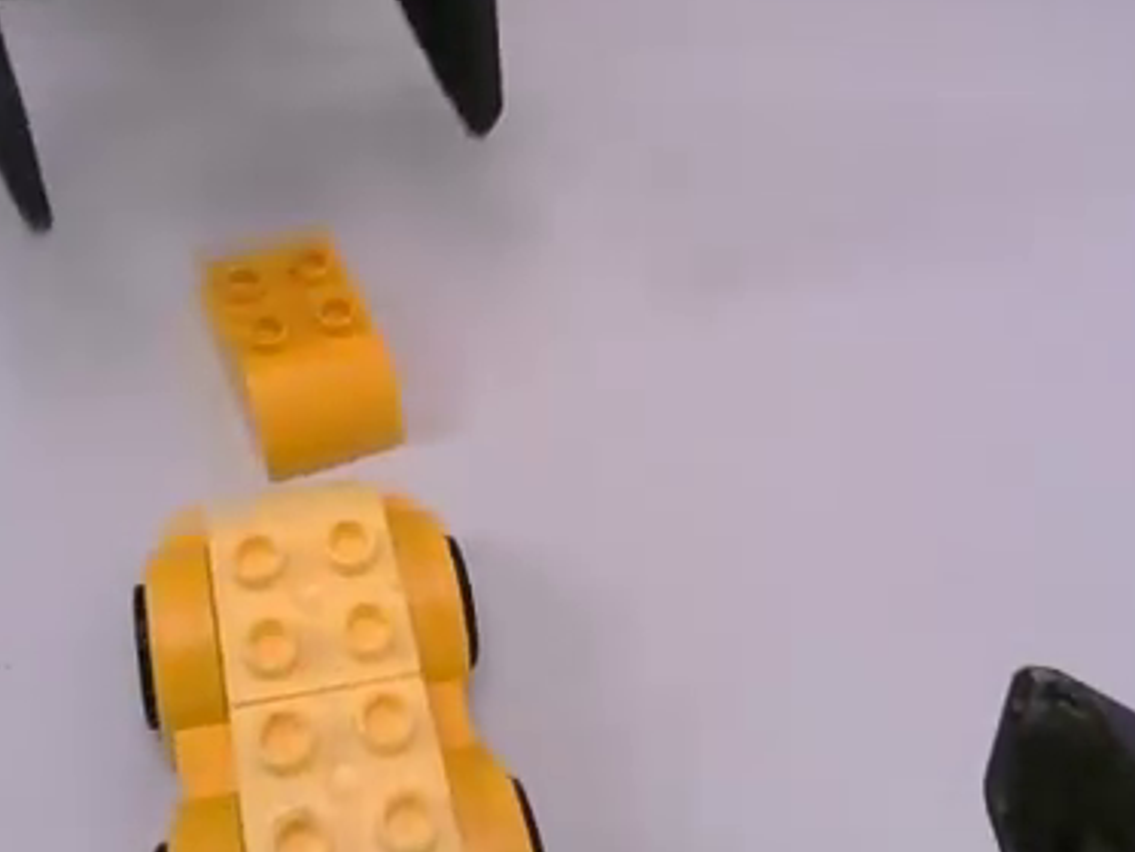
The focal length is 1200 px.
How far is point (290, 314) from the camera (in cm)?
27.1
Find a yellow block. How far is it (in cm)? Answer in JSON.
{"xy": [296, 336], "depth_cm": 26.7}
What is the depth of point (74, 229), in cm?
31.3
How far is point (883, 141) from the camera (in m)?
0.351
